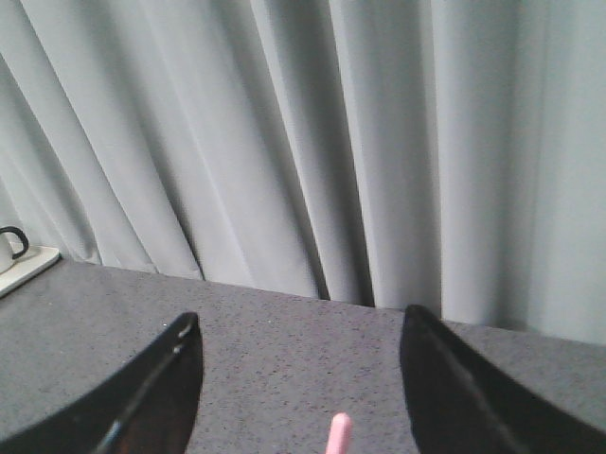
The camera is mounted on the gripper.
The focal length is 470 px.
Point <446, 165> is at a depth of 17.5 inches.
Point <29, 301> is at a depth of 30.1 inches.
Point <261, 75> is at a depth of 20.4 inches.
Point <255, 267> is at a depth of 25.3 inches.
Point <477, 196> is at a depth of 18.2 inches.
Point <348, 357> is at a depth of 20.0 inches.
